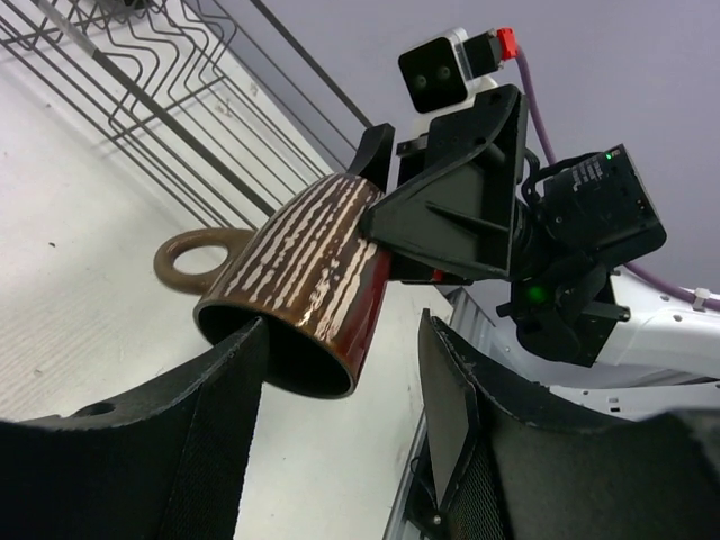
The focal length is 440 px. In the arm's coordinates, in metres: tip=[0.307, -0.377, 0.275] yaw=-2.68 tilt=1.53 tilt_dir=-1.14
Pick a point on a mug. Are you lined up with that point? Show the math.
Mug: at (306, 272)
Going straight down, the gripper lands at: (342, 345)
Offset right in the image ≈ -0.021 m
Offset up in the image ≈ 0.017 m
Image right, in the arm's axes = (cos(yaw), sin(yaw)) = (cos(-2.68), sin(-2.68)) = (-0.895, -0.445)
Image up, in the arm's axes = (-sin(yaw), cos(yaw)) = (0.445, -0.895)
Move = offset right · image right + offset up · image up = -0.021 · (-0.895, -0.445) + 0.017 · (0.445, -0.895) = (0.026, -0.006) m
New position = tip + move = (0.307, -0.377) + (0.026, -0.006) = (0.333, -0.383) m
Length of the move = √(0.026² + (-0.006)²) = 0.027 m
Lined up (within 0.02 m)? 0.027 ≥ 0.02, so no
